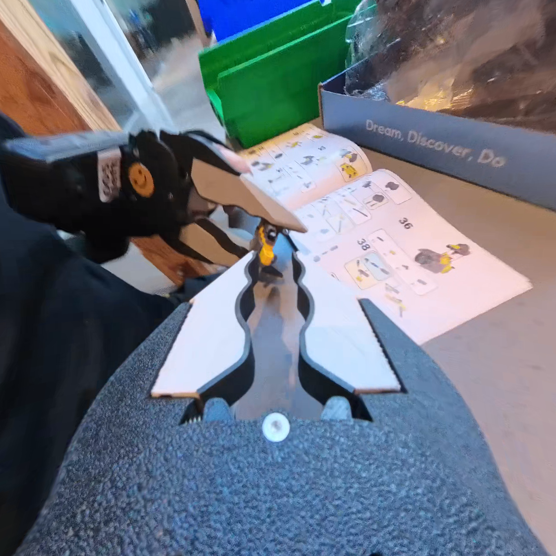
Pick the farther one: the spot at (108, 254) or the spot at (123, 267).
spot at (123, 267)

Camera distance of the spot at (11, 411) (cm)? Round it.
14

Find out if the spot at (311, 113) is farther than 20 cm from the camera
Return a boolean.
true

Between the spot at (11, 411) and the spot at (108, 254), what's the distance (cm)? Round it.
29

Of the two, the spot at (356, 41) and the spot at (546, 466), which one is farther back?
spot at (356, 41)

